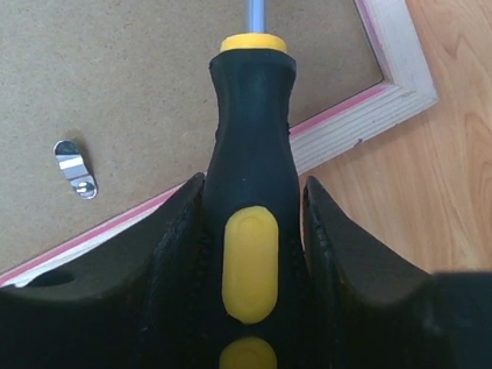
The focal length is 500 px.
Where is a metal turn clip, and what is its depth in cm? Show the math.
Location: (72, 167)
Opposite edges: (60, 141), (90, 198)
Apparent span = sqrt((90 - 60)^2 + (198 - 141)^2) = 64 px
True span: about 2.3 cm
Distance = focal length * true span / apparent span = 500 * 2.3 / 64 = 18.0 cm
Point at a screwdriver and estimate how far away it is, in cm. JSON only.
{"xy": [257, 316], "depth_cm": 10.0}
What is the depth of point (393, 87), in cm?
18.2
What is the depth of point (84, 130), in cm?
16.8
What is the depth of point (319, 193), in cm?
12.8
